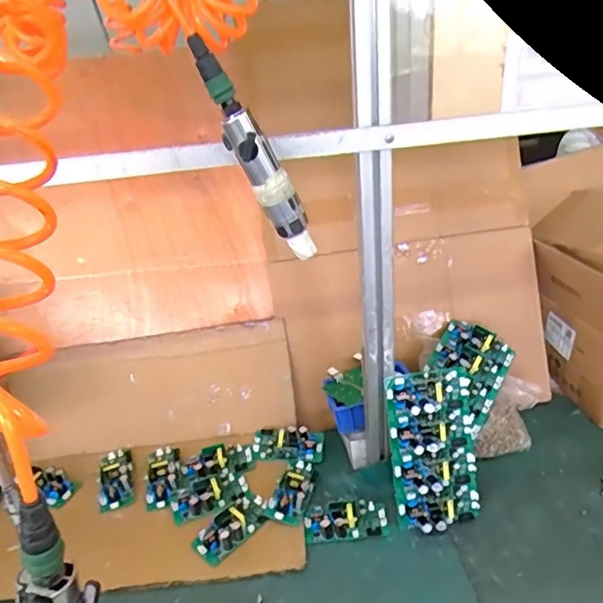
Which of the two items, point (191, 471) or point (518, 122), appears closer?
point (518, 122)

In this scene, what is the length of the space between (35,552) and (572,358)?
87.2cm

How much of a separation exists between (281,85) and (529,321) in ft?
2.02

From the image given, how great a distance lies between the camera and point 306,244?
582 mm

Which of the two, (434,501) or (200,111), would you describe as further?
(200,111)

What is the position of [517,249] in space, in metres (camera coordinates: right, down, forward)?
(0.377, -0.091, 0.898)

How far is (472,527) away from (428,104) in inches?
22.11

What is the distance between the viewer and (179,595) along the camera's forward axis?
2.186ft

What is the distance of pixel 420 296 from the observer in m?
0.91

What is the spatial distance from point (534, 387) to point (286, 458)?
0.42 m

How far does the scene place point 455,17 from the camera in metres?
0.52

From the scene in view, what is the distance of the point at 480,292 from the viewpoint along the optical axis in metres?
0.91

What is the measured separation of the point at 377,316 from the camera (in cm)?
67.2

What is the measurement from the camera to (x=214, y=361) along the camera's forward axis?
91.7 cm

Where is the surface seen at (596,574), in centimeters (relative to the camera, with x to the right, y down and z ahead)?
(37.2, 34.3, 64.7)

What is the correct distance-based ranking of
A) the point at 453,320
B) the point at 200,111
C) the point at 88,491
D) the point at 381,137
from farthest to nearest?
1. the point at 200,111
2. the point at 453,320
3. the point at 88,491
4. the point at 381,137

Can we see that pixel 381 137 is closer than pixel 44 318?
Yes

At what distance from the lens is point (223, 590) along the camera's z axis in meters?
0.66

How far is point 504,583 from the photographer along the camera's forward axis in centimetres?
64.4

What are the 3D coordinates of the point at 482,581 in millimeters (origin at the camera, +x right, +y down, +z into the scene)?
(227, 352, 645)

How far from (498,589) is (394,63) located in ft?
2.07

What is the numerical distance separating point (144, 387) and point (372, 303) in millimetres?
465

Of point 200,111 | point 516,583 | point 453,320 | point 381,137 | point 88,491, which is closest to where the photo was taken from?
point 381,137
